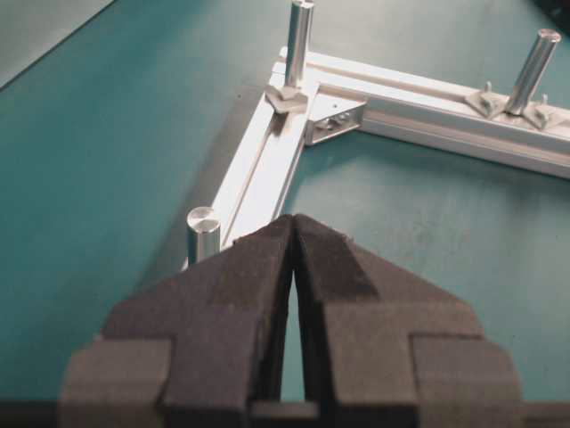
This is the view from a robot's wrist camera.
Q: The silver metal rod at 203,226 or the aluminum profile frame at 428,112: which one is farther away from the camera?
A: The aluminum profile frame.
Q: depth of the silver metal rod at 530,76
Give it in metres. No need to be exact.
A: I'd estimate 0.32 meters.
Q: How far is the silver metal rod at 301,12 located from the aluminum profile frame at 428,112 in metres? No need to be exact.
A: 0.10 meters
